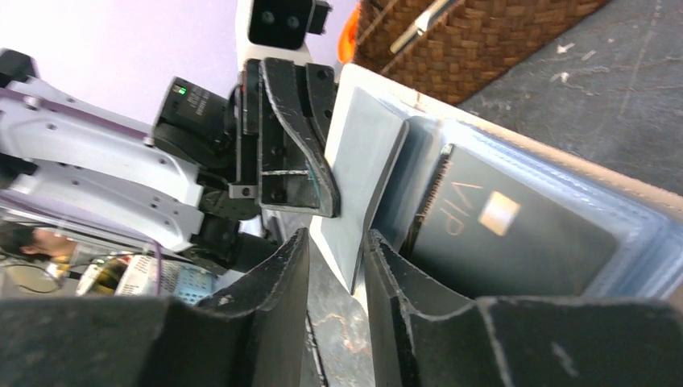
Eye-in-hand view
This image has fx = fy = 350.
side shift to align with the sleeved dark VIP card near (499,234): 4.8 centimetres right
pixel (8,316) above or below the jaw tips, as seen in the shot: below
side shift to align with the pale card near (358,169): 1.0 centimetres right
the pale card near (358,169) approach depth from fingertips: 2.7 centimetres
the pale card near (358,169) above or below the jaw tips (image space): above
